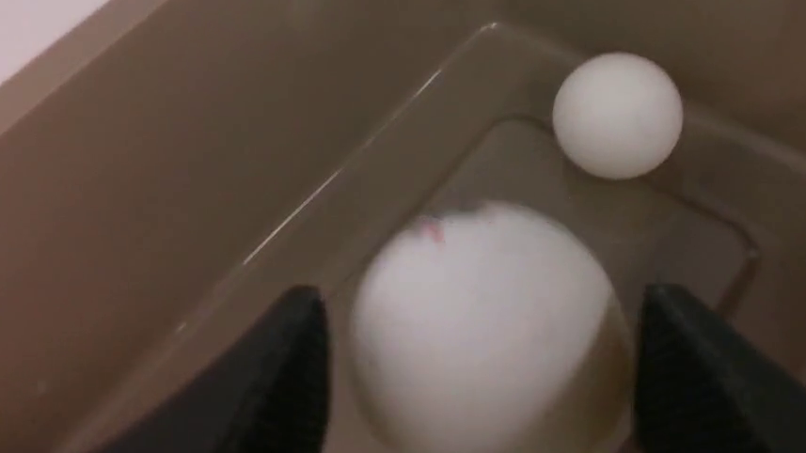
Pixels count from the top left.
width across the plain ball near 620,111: 1.7 inches
